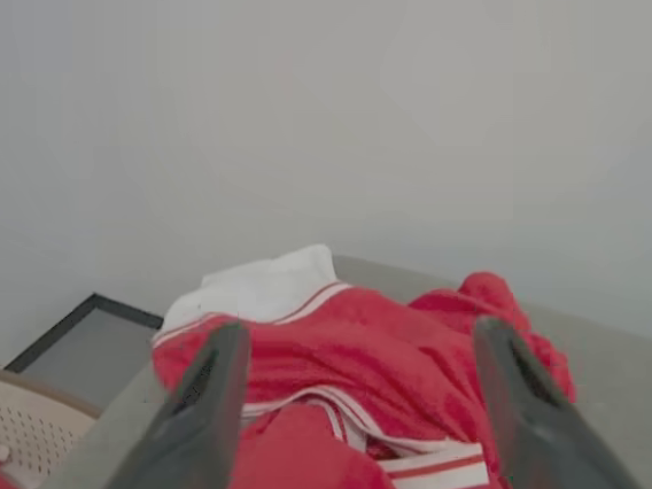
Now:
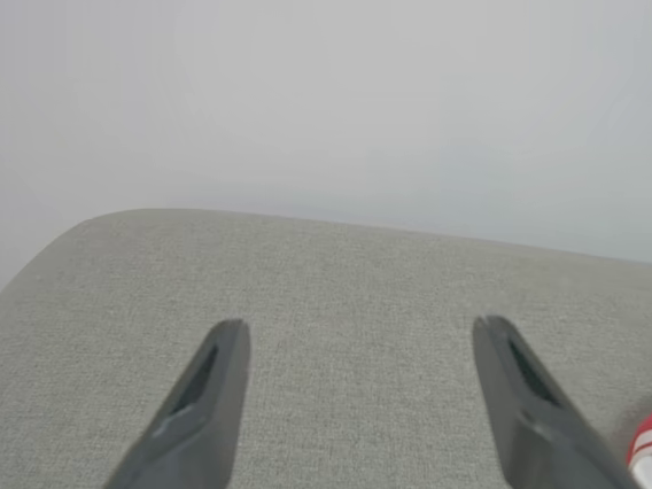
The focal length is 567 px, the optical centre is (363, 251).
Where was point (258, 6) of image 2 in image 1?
[492, 54]
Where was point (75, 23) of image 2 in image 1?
[290, 49]
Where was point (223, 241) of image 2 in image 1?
hidden
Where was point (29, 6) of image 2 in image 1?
[248, 27]
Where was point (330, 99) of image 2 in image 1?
[551, 165]
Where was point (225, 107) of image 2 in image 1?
[429, 156]
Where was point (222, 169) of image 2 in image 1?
[411, 219]
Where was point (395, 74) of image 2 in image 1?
[639, 149]
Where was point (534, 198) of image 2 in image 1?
out of view
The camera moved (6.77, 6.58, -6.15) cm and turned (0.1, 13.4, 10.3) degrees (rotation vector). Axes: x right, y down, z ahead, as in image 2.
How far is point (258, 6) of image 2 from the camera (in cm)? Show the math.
Match in image 1: (492, 54)
Lens distortion: small
Without the rotation = (492, 54) rotated by (-0.1, -13.4, -10.3) degrees = (322, 51)
Shift in x = 322 - 258 = 64 px
Pixels from centre = 322 - 363 = -41 px
Depth = (focal length * move right - pixels from centre * move ahead) / shift = (567 * 6.77 - (-41) * (-6.15)) / 64 = (3838.59 - 252.15) / 64 = 3586.44 / 64 = 56.0 cm
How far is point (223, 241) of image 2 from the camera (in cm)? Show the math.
Match in image 1: hidden, so can't triangulate
Depth ~ 47.1 cm
